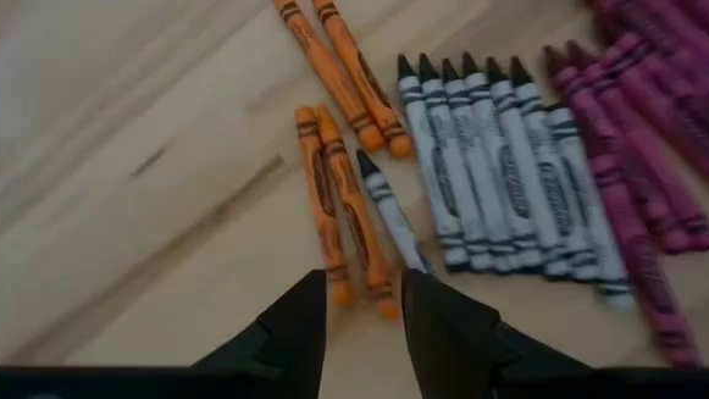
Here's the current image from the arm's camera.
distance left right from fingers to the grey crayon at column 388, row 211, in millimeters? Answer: Right by 11 millimeters.
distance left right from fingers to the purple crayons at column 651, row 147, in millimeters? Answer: Right by 109 millimeters.
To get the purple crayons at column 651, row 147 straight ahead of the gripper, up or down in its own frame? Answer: Up.
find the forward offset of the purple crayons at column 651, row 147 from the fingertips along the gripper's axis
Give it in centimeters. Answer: Approx. 5.3 centimeters.
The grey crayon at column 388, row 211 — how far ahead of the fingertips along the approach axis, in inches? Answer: Approx. 2.2 inches.
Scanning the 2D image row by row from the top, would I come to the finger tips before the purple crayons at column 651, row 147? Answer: No.
